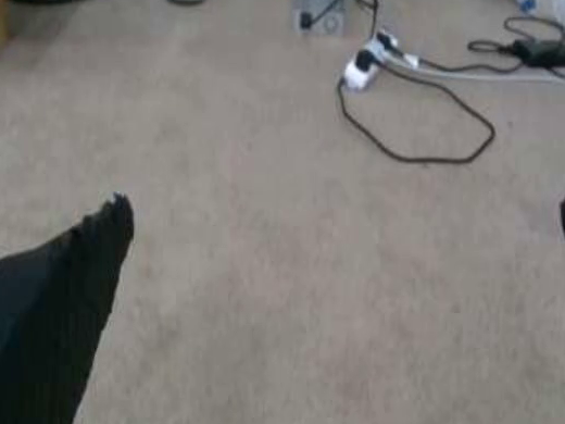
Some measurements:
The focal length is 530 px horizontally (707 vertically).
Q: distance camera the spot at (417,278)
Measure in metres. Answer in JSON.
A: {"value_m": 0.766}
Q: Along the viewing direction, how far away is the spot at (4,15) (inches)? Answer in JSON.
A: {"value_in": 53.7}
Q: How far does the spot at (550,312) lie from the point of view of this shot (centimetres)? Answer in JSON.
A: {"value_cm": 73.2}
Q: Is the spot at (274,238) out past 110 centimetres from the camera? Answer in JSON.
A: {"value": false}
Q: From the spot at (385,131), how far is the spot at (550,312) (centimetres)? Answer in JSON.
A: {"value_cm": 43.3}
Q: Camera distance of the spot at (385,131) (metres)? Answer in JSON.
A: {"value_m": 1.055}
